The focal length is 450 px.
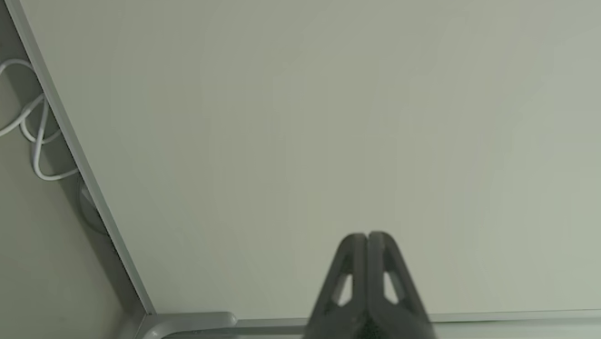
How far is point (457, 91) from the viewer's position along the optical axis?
0.638 m

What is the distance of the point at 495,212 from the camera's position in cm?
72.1

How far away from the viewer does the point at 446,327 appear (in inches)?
32.92

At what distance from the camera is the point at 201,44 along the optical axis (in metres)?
0.662

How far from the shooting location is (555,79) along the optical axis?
60.7 cm

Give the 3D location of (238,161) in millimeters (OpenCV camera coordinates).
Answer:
(-95, -12, 742)

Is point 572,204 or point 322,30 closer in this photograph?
point 322,30

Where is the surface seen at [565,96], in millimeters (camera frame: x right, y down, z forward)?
(392, -112, 616)

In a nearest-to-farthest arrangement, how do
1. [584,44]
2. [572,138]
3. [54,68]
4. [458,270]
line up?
[584,44] → [572,138] → [54,68] → [458,270]

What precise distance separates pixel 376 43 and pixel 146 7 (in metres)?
0.308

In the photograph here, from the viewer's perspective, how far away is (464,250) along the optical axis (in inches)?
30.18

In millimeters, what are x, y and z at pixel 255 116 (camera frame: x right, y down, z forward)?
(-64, -78, 701)

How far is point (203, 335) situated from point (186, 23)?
0.619 metres

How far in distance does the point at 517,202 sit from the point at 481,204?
0.199ft

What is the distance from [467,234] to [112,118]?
23.83 inches

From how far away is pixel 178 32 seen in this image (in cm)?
66.0

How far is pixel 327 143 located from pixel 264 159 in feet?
0.345

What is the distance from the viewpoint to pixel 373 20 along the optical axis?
0.611m

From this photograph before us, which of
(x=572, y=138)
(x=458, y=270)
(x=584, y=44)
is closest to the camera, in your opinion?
(x=584, y=44)

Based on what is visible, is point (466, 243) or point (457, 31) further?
point (466, 243)

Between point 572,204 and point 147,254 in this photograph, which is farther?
point 147,254

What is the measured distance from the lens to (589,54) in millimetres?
584

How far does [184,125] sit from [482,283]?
23.41 inches
